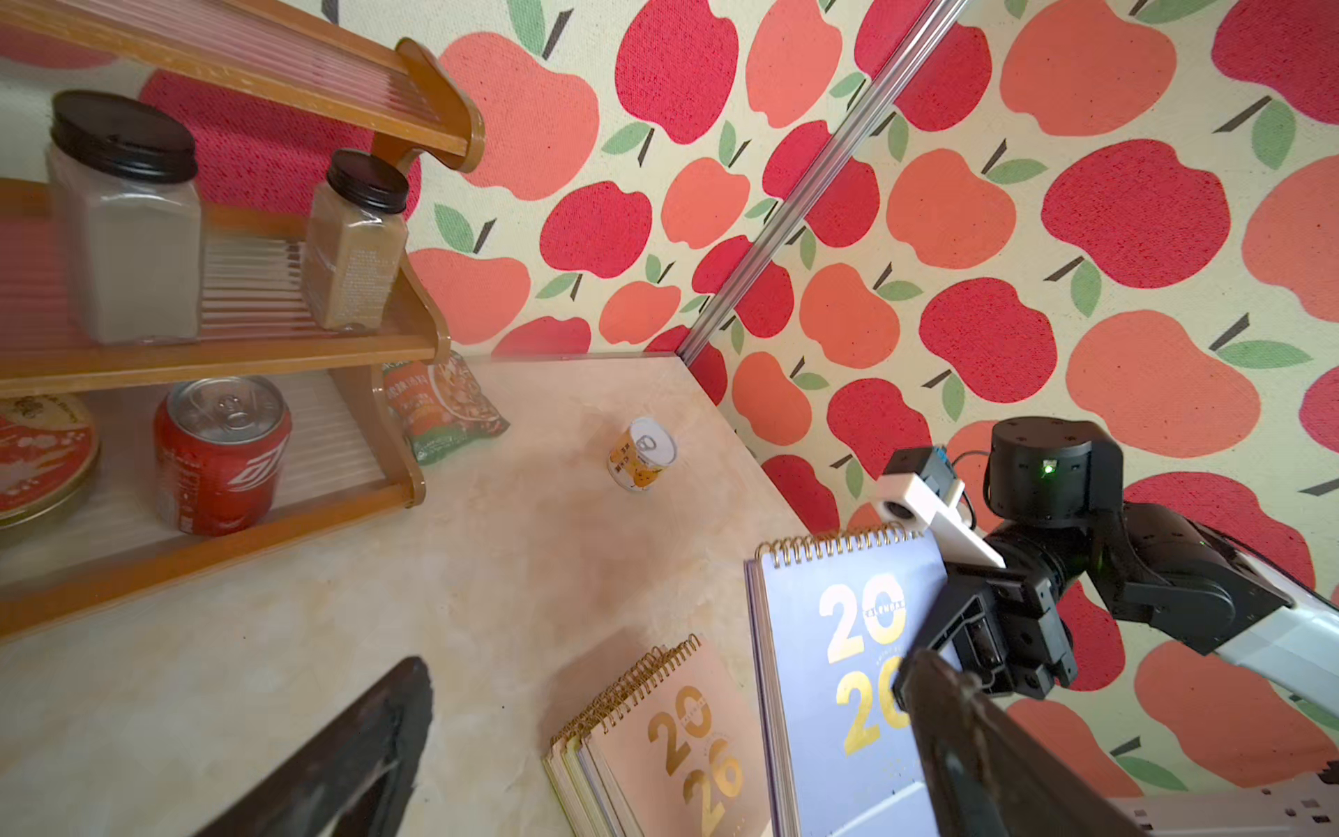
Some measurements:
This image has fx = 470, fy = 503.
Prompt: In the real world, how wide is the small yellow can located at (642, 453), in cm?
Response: Approximately 9.1 centimetres

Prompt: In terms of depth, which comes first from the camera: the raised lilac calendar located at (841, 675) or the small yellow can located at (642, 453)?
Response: The raised lilac calendar

